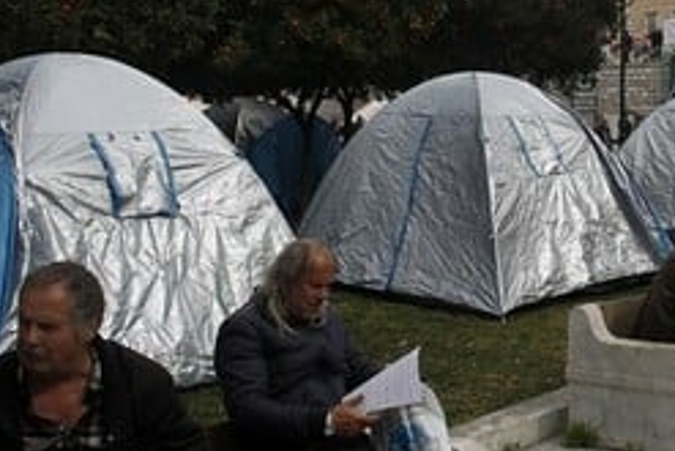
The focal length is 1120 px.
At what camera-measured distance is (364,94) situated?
17.5 metres

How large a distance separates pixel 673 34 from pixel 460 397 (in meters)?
38.6

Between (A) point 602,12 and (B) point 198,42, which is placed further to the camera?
(A) point 602,12

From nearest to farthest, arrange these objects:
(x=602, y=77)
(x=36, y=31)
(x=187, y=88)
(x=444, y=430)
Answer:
(x=444, y=430)
(x=36, y=31)
(x=187, y=88)
(x=602, y=77)

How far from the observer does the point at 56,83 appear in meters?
7.84

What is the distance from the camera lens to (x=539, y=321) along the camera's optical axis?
30.7 ft

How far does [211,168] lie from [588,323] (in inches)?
131

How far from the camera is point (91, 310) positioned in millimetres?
3311

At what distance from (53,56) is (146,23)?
20.5 feet

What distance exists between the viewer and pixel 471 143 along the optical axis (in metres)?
10.0

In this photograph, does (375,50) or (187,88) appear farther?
(187,88)

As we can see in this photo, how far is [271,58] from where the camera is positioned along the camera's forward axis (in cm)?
1511

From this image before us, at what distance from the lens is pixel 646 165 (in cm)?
1471

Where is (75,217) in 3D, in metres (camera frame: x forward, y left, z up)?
(7.53, 1.65, 0.06)

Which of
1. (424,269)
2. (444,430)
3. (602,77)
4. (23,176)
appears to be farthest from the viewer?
(602,77)

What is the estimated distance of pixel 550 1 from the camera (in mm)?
16312

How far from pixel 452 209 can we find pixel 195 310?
10.1 ft

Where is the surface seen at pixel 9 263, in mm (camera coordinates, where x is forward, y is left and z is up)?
(7321, 1988, -222)

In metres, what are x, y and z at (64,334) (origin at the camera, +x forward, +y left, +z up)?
(3.23, 0.73, -0.29)

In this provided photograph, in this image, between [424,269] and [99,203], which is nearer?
[99,203]

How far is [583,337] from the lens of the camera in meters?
5.86

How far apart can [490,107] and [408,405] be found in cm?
676

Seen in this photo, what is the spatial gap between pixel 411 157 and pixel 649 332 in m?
4.77
